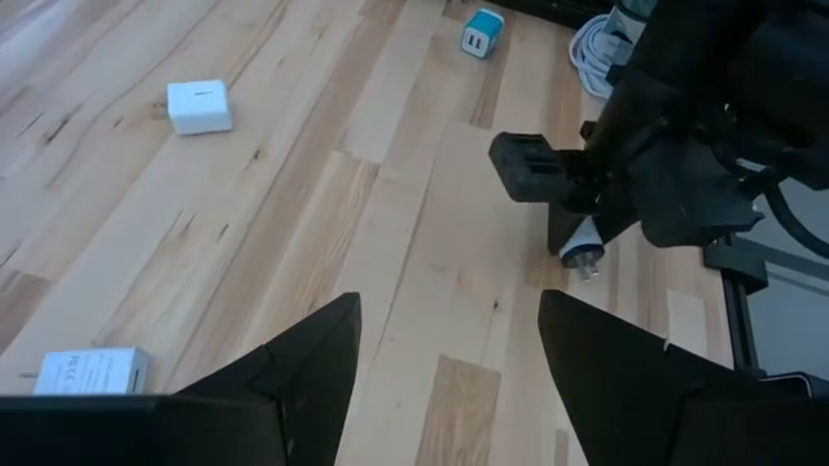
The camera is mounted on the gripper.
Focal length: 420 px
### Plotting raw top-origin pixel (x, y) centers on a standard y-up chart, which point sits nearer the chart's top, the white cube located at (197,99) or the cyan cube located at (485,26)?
The white cube

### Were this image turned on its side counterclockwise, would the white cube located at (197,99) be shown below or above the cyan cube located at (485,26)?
Below

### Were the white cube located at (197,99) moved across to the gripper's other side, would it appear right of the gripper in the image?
Yes

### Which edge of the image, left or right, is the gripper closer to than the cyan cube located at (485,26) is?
Left

